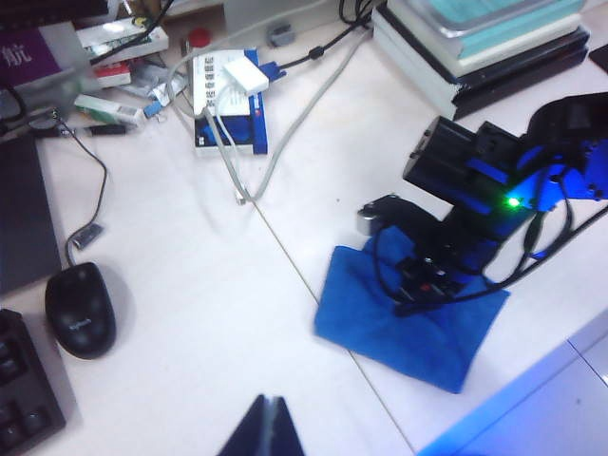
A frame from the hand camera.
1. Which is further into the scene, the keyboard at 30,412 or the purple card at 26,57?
The purple card, by depth.
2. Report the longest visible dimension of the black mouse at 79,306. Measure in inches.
I'd put the black mouse at 79,306 at 4.1 inches.
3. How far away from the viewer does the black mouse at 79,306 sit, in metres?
Depth: 0.453 metres.
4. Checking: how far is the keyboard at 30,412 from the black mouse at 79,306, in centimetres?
Estimated: 10.6 centimetres.
